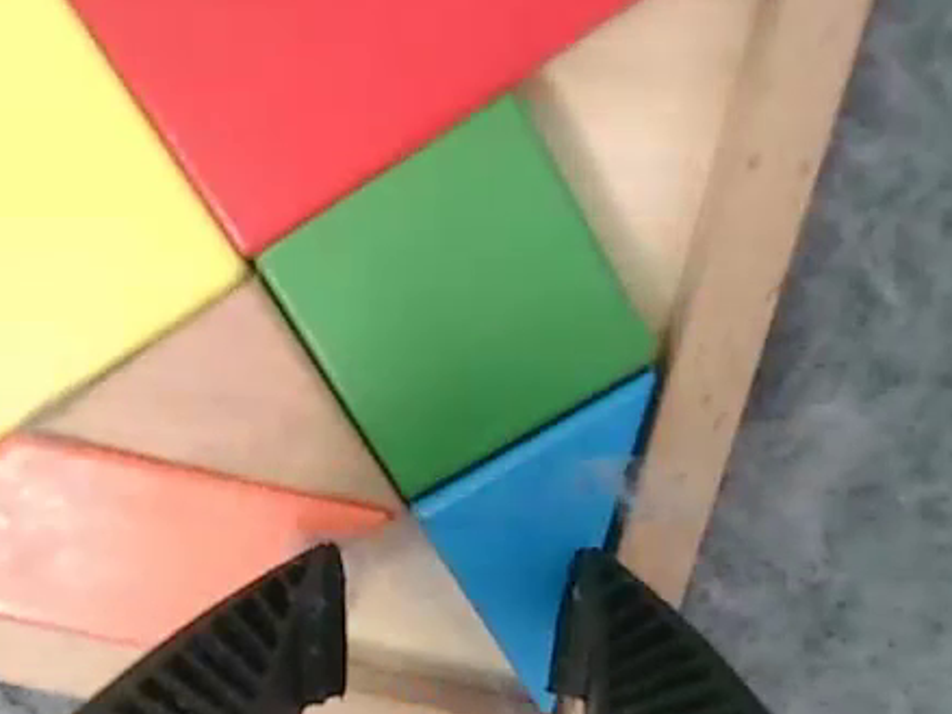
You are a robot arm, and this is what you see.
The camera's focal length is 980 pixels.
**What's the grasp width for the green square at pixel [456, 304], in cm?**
3.8 cm

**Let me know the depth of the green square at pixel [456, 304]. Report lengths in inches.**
5.0 in

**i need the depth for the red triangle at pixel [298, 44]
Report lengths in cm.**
11.9 cm

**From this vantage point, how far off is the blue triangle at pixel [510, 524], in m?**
0.134 m

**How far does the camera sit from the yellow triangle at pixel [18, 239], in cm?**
12.8 cm

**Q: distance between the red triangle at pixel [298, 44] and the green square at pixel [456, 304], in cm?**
3.7 cm

